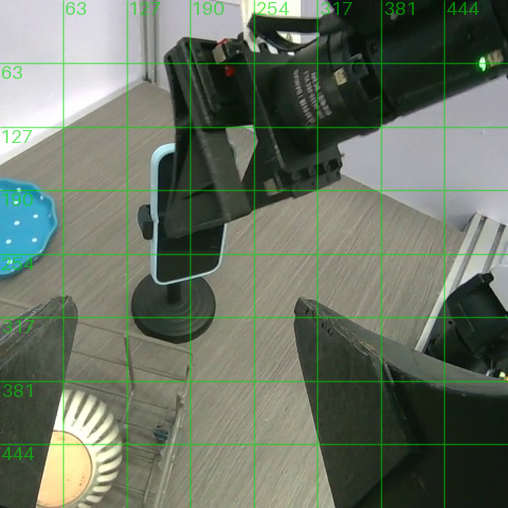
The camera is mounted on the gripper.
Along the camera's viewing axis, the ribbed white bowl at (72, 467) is 31.9 centimeters out.
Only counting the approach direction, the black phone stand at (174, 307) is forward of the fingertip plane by 21.2 centimeters.
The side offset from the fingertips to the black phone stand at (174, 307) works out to 2.0 centimeters left.
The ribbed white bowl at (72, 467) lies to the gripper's left.
